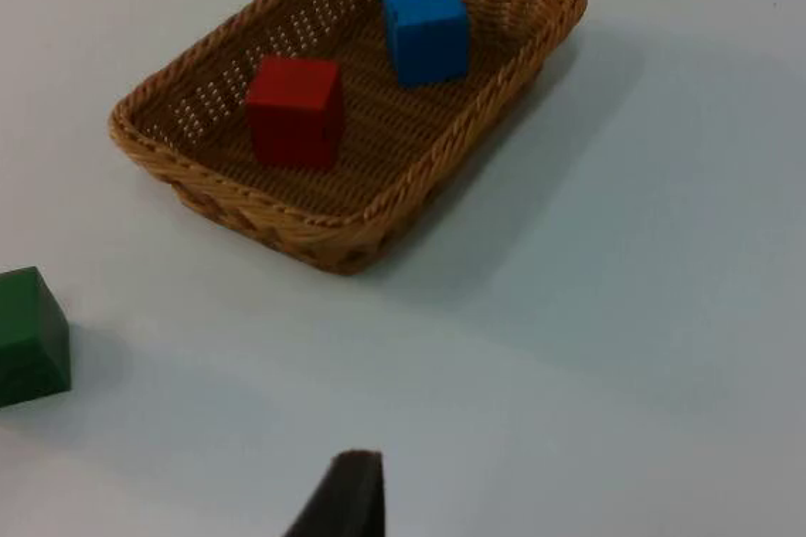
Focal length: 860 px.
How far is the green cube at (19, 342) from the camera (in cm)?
44.9
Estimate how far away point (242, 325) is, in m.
0.489
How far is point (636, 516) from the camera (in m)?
0.408
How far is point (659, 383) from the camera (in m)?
0.455
